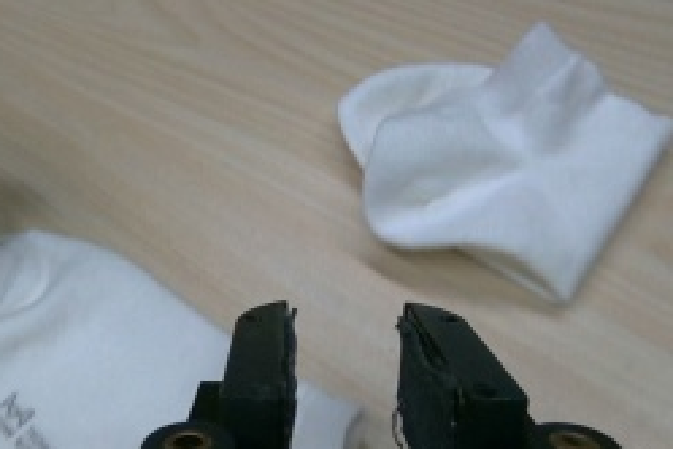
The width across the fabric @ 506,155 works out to 95mm.
